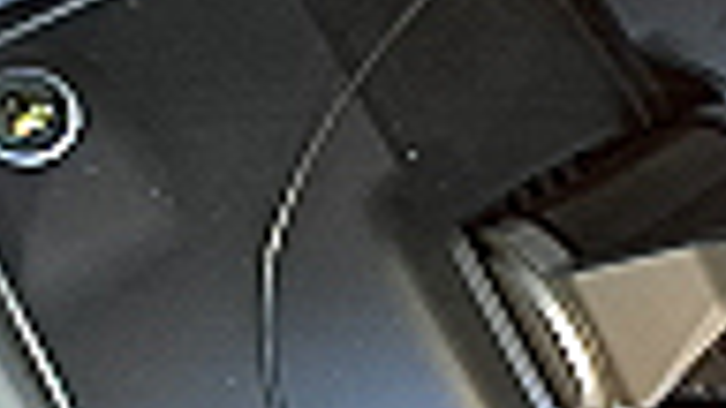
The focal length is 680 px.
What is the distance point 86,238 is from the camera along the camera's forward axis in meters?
0.395

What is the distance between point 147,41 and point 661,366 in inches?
13.42

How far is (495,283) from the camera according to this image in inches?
14.67

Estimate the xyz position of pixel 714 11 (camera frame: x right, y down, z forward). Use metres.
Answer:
(0.258, -0.142, 0.480)

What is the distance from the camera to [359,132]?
427mm

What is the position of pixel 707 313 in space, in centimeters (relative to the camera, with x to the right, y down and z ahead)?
(13.2, 4.2, 24.8)

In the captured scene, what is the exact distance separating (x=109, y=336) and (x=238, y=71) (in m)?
0.172

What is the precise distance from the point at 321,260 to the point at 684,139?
0.726 feet

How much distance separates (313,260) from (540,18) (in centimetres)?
25.1

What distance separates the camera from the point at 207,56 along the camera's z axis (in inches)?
16.91

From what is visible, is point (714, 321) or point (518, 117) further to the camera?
point (518, 117)

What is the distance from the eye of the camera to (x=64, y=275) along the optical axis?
38.9 cm

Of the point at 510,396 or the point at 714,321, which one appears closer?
the point at 714,321

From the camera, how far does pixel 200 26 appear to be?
434 millimetres

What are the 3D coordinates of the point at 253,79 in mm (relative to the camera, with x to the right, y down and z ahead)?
(-66, -76, 429)

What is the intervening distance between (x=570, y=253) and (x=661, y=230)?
4.7 centimetres

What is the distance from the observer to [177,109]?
419 mm

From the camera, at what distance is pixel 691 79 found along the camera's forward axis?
0.437m

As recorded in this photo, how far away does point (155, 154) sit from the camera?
1.346 ft

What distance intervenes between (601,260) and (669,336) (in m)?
0.043

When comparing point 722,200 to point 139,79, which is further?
point 139,79
